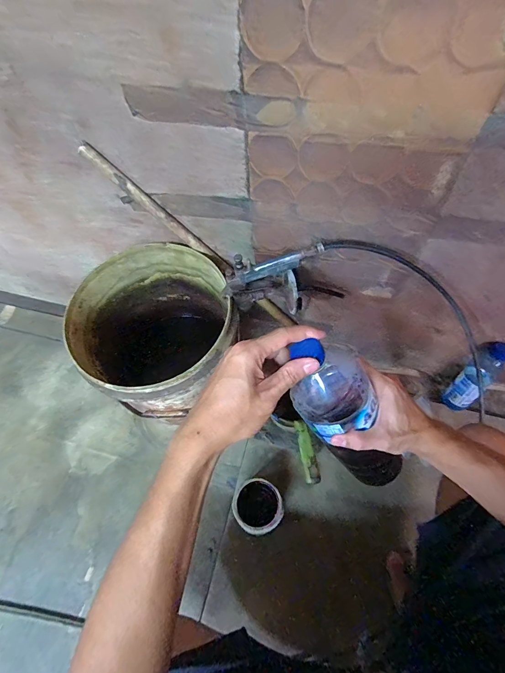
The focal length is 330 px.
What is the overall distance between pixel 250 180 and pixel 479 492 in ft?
1.72

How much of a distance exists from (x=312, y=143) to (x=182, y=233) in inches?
11.31

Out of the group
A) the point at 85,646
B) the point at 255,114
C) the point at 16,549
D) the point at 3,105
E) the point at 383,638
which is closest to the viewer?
the point at 85,646

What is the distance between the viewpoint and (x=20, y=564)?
73.4cm

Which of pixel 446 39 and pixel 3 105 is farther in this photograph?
pixel 3 105

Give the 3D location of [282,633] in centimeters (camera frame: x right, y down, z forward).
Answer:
(6.1, 59.9, 66.3)

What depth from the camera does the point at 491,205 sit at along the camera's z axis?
0.49 meters

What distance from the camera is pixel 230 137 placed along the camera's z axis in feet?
1.58

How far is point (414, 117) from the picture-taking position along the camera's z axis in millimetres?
410

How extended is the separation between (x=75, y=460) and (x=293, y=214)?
0.78 metres

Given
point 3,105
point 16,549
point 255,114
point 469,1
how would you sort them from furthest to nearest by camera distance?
1. point 16,549
2. point 3,105
3. point 255,114
4. point 469,1

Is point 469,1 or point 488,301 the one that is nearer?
point 469,1

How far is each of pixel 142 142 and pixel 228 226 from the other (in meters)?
0.19

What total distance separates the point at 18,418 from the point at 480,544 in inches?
41.41

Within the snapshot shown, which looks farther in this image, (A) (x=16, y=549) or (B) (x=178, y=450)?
(A) (x=16, y=549)

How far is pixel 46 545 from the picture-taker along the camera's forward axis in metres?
0.74

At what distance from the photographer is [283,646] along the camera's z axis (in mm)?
653

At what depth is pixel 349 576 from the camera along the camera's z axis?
0.69 m

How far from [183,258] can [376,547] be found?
75.3 centimetres

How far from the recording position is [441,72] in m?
0.36

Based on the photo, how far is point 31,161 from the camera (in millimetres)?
587

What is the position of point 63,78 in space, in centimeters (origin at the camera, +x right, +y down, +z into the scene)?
(-26.3, -36.0, 45.9)

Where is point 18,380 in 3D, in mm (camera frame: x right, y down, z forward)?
(-675, 126, 950)
